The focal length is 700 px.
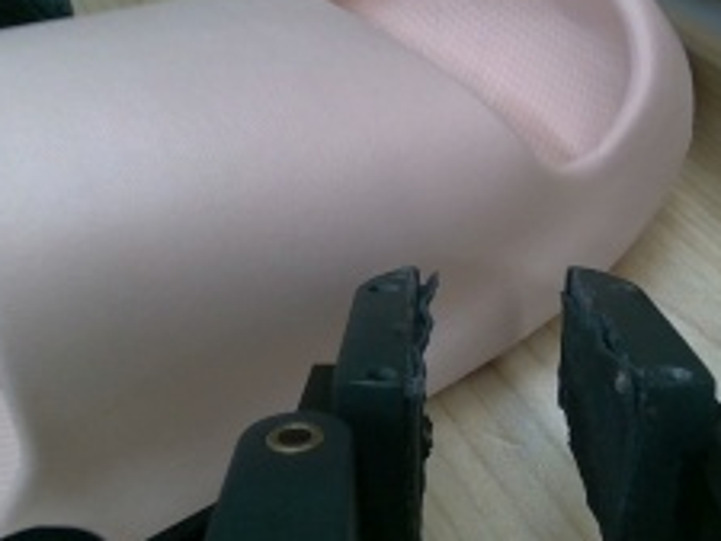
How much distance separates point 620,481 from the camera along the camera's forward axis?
0.248ft

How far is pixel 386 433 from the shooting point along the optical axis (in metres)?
0.070

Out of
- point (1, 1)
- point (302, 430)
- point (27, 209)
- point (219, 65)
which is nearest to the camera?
point (302, 430)

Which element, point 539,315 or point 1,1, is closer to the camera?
point 539,315

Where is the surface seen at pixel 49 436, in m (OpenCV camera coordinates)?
(-0.044, 0.024, 0.104)

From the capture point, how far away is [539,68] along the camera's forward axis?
0.147 meters

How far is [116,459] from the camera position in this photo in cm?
10.0

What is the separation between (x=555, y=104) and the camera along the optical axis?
14.5 cm

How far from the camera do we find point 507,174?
11.6cm

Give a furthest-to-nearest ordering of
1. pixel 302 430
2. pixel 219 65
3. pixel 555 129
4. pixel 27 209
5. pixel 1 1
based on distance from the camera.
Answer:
pixel 1 1 > pixel 555 129 > pixel 219 65 > pixel 27 209 > pixel 302 430

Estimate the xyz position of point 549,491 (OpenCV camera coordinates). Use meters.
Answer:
(0.036, 0.043, 0.130)

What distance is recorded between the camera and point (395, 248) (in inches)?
3.80

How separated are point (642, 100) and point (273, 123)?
0.067 m

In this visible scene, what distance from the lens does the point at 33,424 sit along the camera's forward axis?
0.332ft

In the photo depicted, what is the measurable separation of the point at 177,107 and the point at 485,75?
0.075m

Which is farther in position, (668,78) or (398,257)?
(668,78)

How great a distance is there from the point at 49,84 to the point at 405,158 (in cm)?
5.4

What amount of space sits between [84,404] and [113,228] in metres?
0.026

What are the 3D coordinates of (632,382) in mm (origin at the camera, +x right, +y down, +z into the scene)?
(29, 12, 71)

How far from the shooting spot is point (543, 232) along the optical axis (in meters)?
0.126

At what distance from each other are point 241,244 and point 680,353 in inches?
2.43

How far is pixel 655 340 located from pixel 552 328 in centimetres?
6.9

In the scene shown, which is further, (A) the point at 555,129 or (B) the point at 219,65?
(A) the point at 555,129
